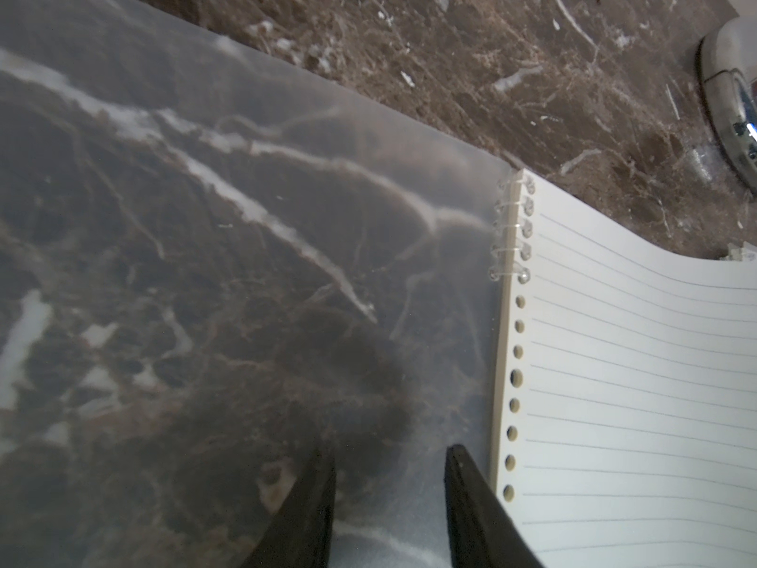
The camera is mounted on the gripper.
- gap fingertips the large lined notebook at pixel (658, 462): 15.2 centimetres.
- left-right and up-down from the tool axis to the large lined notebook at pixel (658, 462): Right: 13.4 centimetres, down: 5.8 centimetres.
